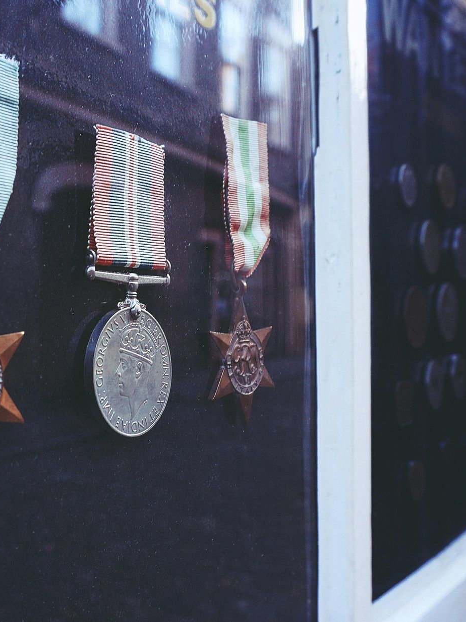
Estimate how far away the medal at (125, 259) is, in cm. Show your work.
Opposite edges: (129, 132), (127, 437)
Physical span ≈ 8.5 cm
Apparent span = √((129 - 127)² + (437 - 132)²) = 305 px
Focal length ≈ 950 px
Depth = focal length × physical span / apparent span = 950 × 8.5 / 305 = 26.5 cm
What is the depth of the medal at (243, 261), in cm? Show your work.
Opposite edges: (247, 119), (245, 421)
Physical span ≈ 9.8 cm
Apparent span = √((247 - 245)² + (421 - 119)²) = 302 px
Depth = focal length × physical span / apparent span = 950 × 9.8 / 302 = 30.8 cm
